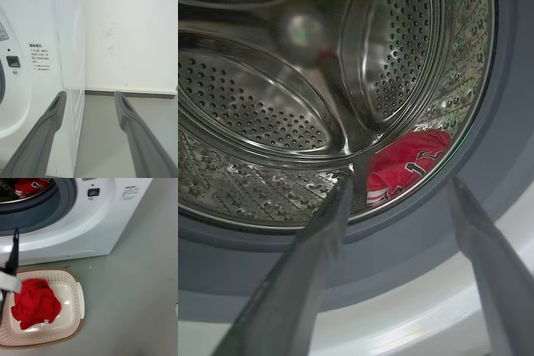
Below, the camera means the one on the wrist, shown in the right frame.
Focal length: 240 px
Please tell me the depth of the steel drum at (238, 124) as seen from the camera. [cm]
51.4
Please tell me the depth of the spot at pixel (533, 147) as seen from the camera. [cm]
14.6
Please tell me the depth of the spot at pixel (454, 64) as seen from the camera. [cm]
42.5
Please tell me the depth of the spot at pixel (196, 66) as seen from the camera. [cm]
44.8
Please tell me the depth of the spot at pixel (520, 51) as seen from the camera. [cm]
14.2
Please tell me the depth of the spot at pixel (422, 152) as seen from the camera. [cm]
29.0
